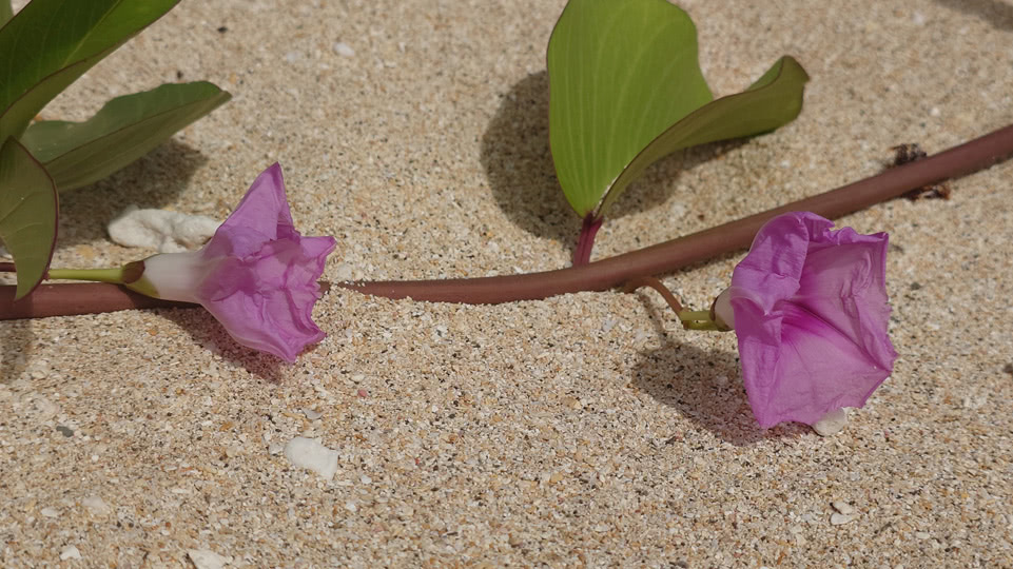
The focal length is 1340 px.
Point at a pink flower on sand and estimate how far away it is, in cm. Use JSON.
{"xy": [810, 317], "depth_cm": 27.7}
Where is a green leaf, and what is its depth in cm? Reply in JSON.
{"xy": [723, 121], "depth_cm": 33.1}
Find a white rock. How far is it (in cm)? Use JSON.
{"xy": [160, 230], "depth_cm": 31.3}
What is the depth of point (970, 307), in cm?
32.9
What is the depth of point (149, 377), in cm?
27.6
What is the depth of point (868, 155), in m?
0.365
